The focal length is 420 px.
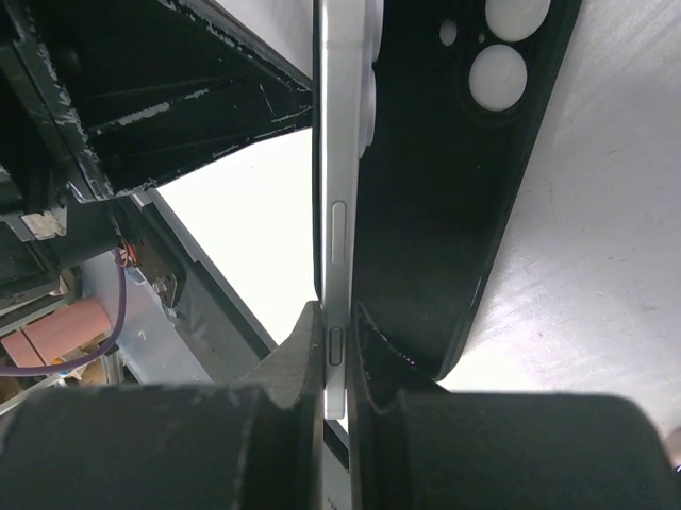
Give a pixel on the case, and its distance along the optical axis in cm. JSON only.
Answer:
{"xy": [436, 213], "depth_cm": 14.3}

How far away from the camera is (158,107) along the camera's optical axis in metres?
0.12

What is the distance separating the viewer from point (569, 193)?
11.5cm

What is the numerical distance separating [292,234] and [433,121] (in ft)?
0.35

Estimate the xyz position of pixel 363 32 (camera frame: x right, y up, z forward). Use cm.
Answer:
(0.4, 3.7, 6.8)

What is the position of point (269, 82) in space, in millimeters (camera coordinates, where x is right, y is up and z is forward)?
(-23, 57, 132)

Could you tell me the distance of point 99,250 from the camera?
35.5 cm

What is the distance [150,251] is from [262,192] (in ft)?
0.58

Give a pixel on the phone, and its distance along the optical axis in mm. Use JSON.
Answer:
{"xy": [338, 128], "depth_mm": 77}

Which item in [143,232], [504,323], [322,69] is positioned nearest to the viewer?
[322,69]

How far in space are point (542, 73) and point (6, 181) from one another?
13.3 cm

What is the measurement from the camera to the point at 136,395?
34 mm

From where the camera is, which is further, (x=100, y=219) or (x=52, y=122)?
(x=100, y=219)

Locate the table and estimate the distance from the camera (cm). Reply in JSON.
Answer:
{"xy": [607, 244], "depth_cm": 11.4}

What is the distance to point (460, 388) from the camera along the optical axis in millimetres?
182

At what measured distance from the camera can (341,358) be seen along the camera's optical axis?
0.12m

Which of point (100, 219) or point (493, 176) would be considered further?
point (100, 219)

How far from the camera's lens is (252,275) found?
266 millimetres

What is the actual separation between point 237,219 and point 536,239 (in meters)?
0.17

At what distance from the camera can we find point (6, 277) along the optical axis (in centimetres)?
28.3
